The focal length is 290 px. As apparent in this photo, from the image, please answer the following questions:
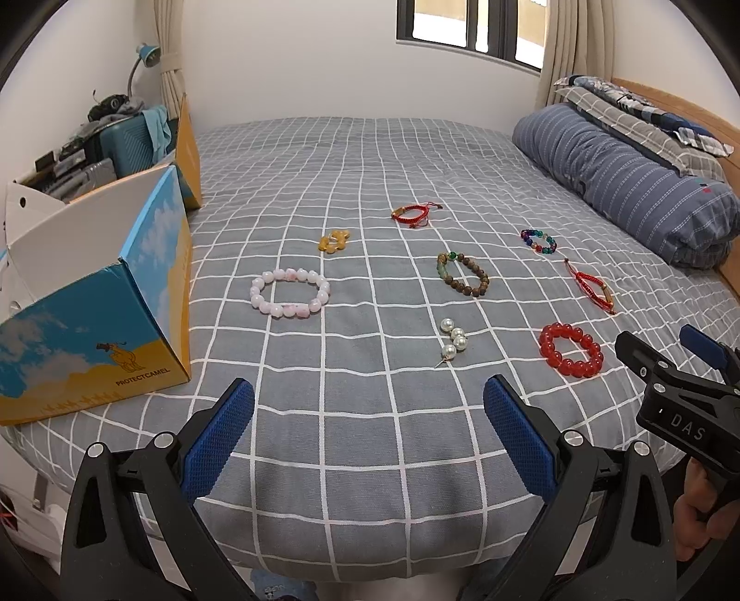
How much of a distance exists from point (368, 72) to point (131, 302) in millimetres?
1258

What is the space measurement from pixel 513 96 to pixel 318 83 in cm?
88.8

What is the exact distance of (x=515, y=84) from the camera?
89.1 centimetres

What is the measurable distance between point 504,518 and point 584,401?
0.12m

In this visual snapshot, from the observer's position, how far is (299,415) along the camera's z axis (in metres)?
0.18

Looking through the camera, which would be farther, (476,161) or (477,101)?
(477,101)

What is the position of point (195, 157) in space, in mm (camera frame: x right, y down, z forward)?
(-313, -264, 396)

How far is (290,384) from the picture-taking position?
0.634ft

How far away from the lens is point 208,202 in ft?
1.55

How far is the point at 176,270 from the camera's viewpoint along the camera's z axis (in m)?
0.23

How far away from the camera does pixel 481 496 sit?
13.5cm

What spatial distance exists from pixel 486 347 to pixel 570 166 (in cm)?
84.0

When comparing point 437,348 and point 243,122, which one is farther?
point 243,122

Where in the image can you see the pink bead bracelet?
[290,292]

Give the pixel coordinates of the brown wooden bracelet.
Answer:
(463,274)

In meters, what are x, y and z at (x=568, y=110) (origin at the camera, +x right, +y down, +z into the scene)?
(0.729, -0.704, 0.658)

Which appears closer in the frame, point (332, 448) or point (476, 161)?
point (332, 448)

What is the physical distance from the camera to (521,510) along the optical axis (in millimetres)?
124

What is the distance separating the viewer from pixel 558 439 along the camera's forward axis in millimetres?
63

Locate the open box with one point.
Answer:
(93, 296)

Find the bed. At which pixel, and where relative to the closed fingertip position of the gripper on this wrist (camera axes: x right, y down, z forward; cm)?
[370, 153], offset (0.7, -47.6, 62.2)
